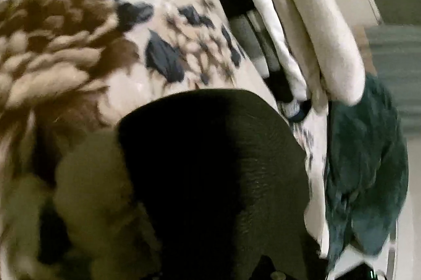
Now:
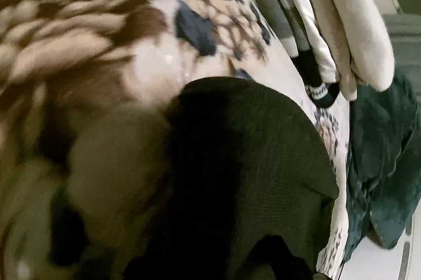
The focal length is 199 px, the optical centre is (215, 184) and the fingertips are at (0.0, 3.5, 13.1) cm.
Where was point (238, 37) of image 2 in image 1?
[206, 62]
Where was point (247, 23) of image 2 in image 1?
[216, 48]
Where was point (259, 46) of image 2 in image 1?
[228, 69]
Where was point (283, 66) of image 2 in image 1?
[252, 87]
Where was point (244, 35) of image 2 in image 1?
[212, 60]
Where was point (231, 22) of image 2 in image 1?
[200, 49]
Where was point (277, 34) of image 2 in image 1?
[248, 55]
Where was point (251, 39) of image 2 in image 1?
[219, 64]
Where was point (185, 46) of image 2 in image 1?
[154, 75]
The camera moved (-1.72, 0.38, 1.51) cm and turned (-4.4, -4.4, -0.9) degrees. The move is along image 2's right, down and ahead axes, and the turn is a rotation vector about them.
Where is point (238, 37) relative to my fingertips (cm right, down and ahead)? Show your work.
Same point in image 1: (206, 62)
Lens distortion: too large to triangulate
Depth by eye ≈ 15.4 cm
Right of the camera ≈ 2.3 cm
Down from the camera ≈ -14.4 cm
Offset = (right, down, depth) − fingertips = (2.3, -14.4, 15.4) − (0.0, 3.5, 13.1) = (2.3, -17.9, 2.3) cm
Would the fingertips close on that exact spot? no
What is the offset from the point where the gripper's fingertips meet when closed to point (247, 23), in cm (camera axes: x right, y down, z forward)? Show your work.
Same point in image 1: (216, 48)
Lens distortion: too large to triangulate
Depth by eye ≈ 16.2 cm
Right of the camera ≈ 3.5 cm
Down from the camera ≈ -17.7 cm
Offset = (right, down, depth) − fingertips = (3.5, -17.7, 16.2) − (0.0, 3.5, 13.1) = (3.5, -21.2, 3.1) cm
Would the fingertips close on that exact spot? no
